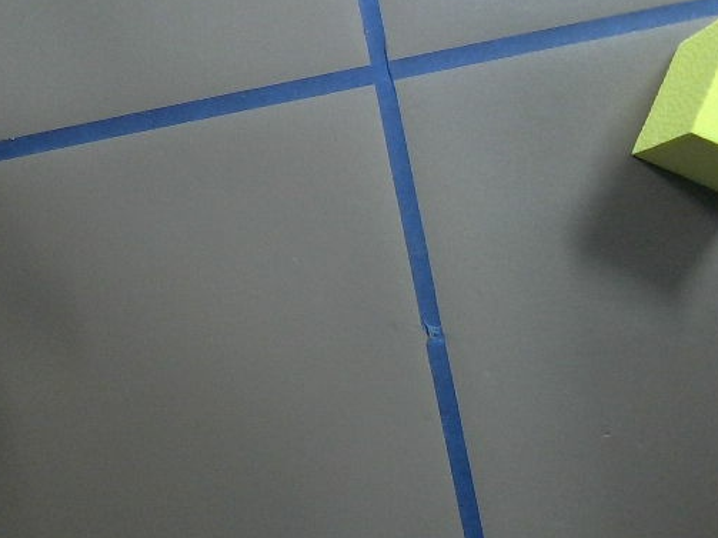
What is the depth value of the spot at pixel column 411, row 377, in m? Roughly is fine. That's 0.34 metres.
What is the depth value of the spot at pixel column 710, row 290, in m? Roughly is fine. That's 0.34 metres.
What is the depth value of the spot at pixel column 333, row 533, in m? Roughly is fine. That's 0.34 metres.
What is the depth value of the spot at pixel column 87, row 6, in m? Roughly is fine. That's 0.33 metres.
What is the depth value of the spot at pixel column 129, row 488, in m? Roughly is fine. That's 0.34 metres.
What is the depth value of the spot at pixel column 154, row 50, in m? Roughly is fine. That's 0.33 metres.
